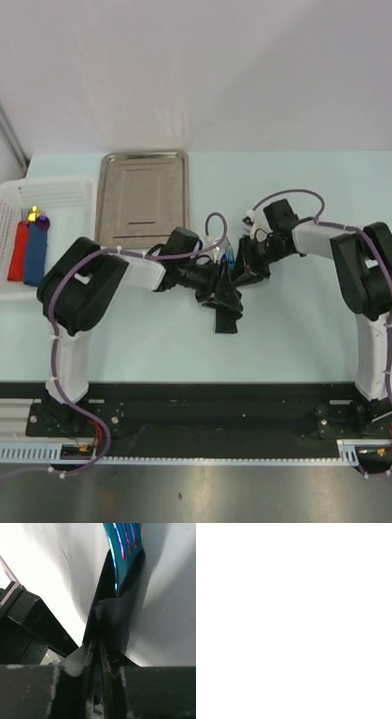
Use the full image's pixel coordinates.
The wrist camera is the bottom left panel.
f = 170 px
For alignment with the blue fork at [123, 540], the direction of travel is right.
